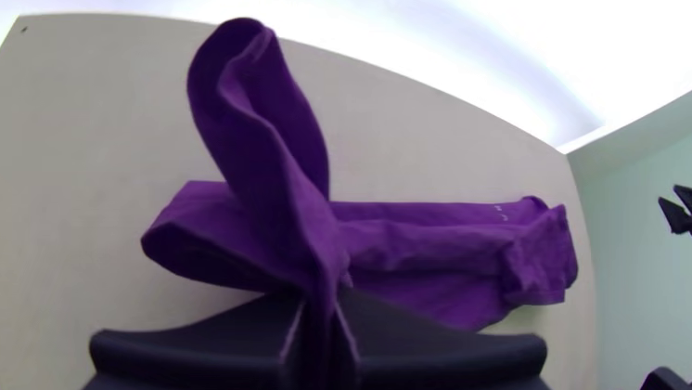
How far into the scene is the point at (x=96, y=239), counting from the camera? Use a full sentence.

The point at (x=96, y=239) lies at roughly 17.7 centimetres from the camera.

How far into the scene is the point at (x=124, y=61), counting from the camera? Use a full sentence.

The point at (x=124, y=61) lies at roughly 22.7 centimetres from the camera.

How far into the scene is the point at (x=134, y=157), counting from the camera? Use a full sentence.

The point at (x=134, y=157) lies at roughly 21.2 centimetres from the camera.

